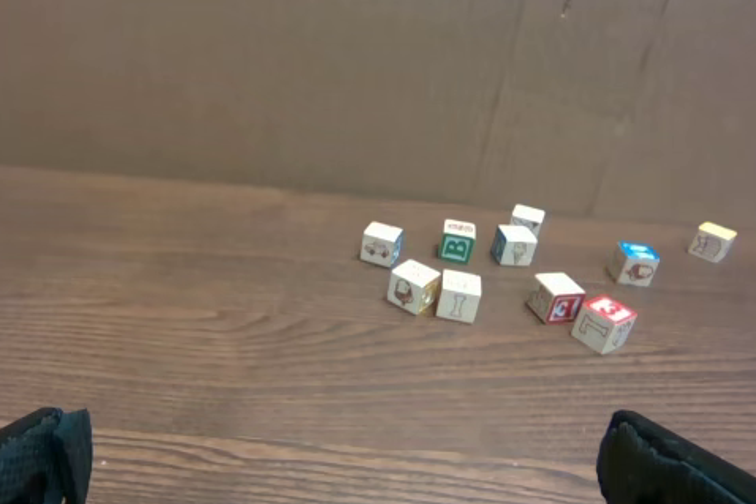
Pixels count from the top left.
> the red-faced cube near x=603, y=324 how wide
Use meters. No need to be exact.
0.04 meters.
